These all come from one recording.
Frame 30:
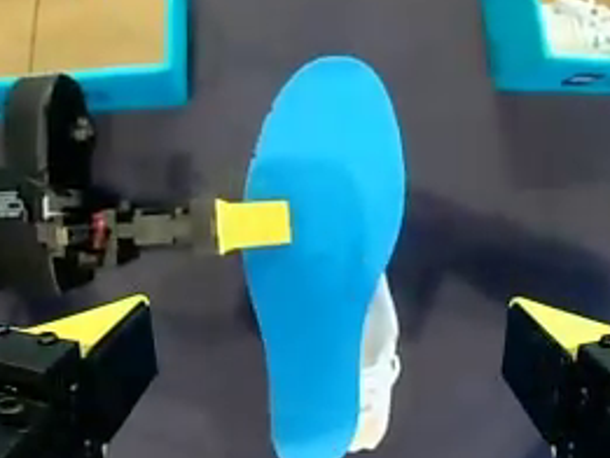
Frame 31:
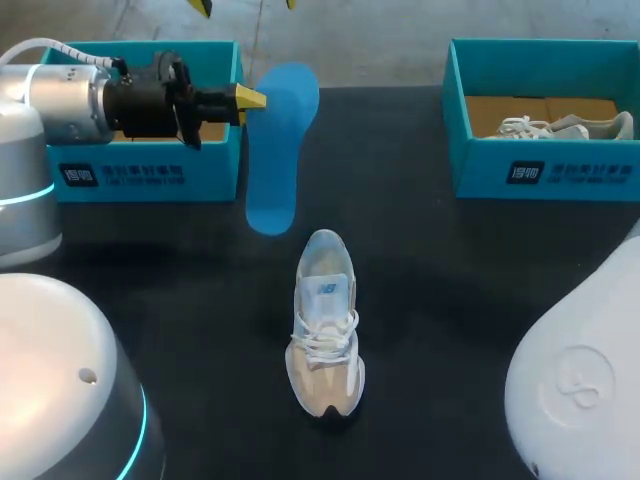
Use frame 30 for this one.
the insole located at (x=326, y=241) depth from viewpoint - 264 mm
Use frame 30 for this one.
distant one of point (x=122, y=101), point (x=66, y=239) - point (x=122, y=101)
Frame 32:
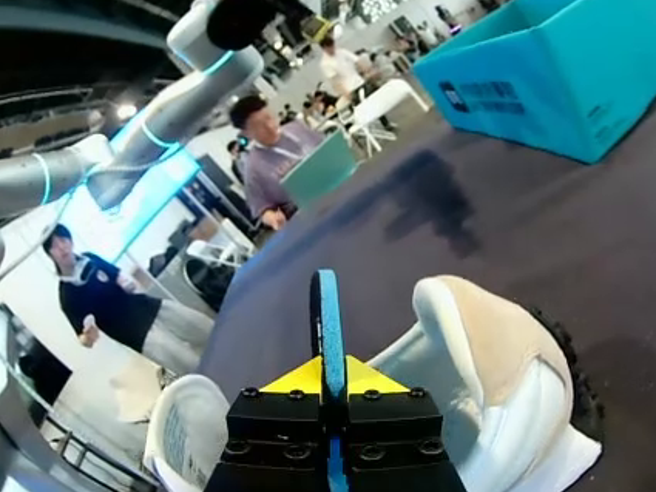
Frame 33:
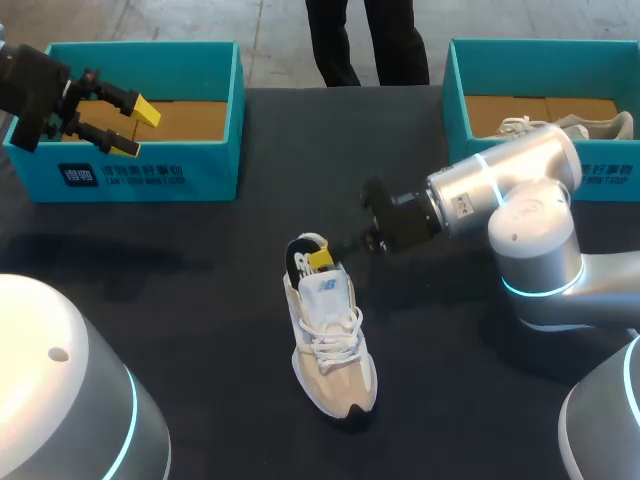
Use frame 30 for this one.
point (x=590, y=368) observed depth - 84 mm
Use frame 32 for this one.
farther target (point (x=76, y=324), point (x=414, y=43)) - point (x=414, y=43)
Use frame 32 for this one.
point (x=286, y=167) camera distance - 1611 mm
